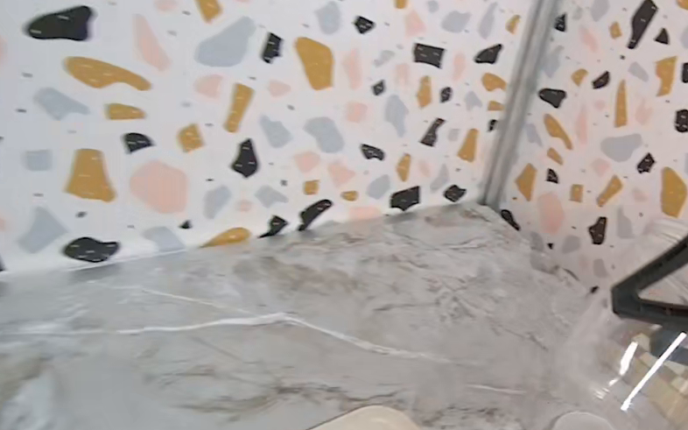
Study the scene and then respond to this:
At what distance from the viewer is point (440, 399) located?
0.560 metres

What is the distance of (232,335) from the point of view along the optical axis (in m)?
0.601

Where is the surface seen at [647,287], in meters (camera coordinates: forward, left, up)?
(0.269, -0.151, -0.032)

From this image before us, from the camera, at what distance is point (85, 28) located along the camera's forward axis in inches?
24.07

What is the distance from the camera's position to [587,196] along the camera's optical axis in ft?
2.717

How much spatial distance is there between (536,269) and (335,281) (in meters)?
0.288

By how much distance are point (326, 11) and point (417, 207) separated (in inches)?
11.78

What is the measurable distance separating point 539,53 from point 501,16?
3.36 inches

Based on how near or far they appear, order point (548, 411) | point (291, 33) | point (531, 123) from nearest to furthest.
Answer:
point (548, 411), point (291, 33), point (531, 123)

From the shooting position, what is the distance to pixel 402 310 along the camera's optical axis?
2.188ft

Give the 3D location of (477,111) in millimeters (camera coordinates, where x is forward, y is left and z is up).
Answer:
(876, -197, 139)

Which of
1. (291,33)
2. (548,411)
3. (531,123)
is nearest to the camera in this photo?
(548,411)

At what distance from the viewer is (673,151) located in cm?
71.2

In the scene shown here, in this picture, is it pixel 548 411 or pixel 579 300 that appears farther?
pixel 579 300

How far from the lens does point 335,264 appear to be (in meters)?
0.725

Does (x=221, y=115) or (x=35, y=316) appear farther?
(x=221, y=115)

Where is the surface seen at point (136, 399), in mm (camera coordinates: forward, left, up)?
(526, 161, -144)

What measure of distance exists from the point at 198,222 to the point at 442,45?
0.361 m

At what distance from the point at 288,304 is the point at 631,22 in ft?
1.789

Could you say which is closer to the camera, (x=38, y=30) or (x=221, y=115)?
(x=38, y=30)

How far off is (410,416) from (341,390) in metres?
0.068

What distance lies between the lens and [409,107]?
2.681 feet

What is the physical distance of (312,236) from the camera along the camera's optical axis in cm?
77.1
